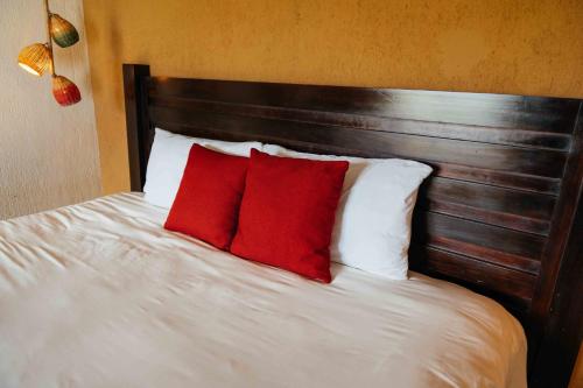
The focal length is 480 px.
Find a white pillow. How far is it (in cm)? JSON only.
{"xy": [372, 211], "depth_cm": 166.9}
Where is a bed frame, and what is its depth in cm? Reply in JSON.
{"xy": [463, 200], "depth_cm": 167.3}
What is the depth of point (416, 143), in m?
1.721
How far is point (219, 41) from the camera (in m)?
2.290
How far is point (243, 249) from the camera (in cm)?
174.6
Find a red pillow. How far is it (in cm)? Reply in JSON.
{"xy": [289, 213], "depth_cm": 165.4}
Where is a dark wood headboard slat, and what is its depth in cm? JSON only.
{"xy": [387, 103], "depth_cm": 175.0}
